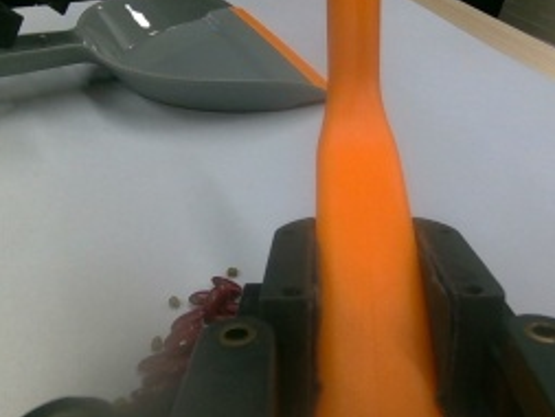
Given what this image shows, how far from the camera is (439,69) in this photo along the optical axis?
370 millimetres

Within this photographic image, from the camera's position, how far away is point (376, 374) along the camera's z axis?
0.076 metres

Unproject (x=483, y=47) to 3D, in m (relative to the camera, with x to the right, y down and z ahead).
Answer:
(0.178, -0.139, 0.400)

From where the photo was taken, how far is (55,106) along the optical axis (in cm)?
33.0

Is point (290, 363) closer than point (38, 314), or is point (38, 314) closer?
point (290, 363)

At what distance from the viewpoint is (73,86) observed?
35.0 centimetres

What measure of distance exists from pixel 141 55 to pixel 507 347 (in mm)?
367

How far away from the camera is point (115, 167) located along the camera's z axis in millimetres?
279

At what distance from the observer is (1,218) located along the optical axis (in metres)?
0.250

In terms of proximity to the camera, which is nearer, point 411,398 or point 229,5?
point 411,398

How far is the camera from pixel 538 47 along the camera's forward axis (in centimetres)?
44.4

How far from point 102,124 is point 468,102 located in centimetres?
24.7

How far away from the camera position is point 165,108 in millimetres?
326

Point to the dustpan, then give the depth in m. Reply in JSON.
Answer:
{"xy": [176, 60], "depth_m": 0.373}

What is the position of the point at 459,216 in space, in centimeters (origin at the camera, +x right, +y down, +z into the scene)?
(9.6, 0.4, 24.3)

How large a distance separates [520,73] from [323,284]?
35.1 centimetres

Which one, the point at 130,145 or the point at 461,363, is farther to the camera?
the point at 130,145

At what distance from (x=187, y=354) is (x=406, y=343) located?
125 millimetres
